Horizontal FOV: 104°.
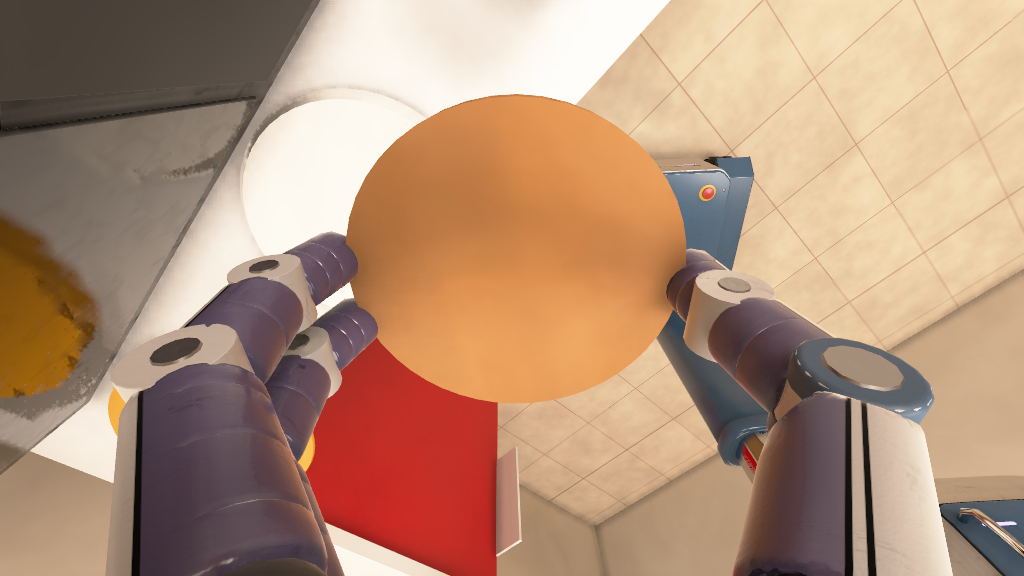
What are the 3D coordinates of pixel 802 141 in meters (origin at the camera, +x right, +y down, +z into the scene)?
(0.980, -0.494, 1.365)

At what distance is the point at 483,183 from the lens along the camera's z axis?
10.7cm

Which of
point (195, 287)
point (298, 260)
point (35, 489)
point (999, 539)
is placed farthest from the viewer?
point (35, 489)

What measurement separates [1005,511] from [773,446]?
22.68 inches

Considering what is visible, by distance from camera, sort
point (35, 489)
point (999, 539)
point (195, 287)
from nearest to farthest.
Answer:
point (999, 539) < point (195, 287) < point (35, 489)

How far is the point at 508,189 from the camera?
0.11 m

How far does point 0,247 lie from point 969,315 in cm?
262.7

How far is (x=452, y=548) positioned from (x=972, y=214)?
7.162ft

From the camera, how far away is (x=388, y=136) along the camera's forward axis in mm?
460

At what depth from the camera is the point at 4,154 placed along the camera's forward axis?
0.21 meters

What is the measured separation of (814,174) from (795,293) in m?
0.49

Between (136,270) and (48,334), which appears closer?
(48,334)

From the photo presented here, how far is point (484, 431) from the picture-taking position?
5.415 feet

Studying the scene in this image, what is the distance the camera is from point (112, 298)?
0.45 metres

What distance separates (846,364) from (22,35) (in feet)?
1.06

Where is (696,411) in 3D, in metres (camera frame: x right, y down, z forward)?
(0.900, 0.602, 1.973)

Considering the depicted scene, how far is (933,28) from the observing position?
121.4cm

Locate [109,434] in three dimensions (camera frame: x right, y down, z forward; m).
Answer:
(-0.698, 0.254, 0.701)

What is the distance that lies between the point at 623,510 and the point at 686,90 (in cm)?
218.6

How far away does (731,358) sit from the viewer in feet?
0.30

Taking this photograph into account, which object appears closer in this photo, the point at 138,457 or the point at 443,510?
the point at 138,457

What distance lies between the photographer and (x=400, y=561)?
1034 millimetres

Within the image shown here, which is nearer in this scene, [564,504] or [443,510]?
[443,510]
